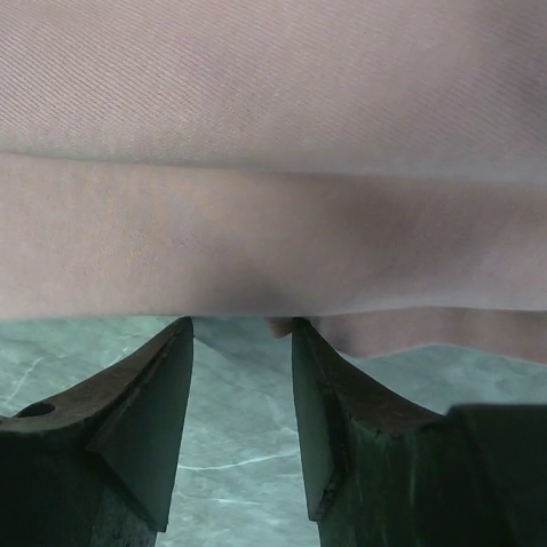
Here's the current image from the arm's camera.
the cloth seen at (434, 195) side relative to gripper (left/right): right
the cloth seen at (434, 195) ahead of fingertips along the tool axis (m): 0.007
